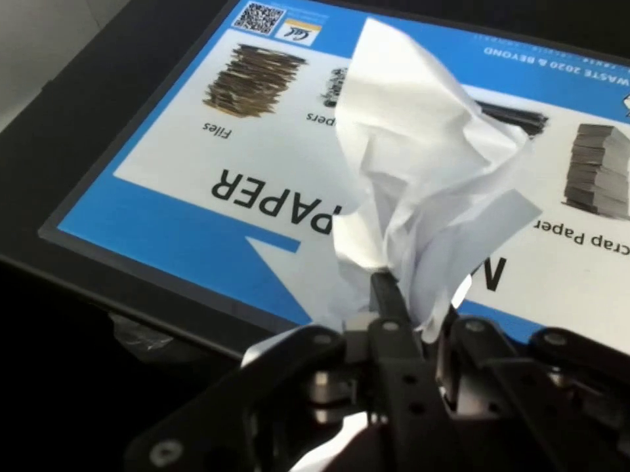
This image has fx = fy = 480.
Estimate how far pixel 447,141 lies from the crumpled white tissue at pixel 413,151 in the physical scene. about 1.2 cm
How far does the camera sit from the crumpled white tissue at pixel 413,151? about 16.5 cm
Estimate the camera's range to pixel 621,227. about 22.3 cm
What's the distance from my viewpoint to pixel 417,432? about 8.0 cm
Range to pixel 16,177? about 25.9 cm
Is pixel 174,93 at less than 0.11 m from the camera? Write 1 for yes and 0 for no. 0
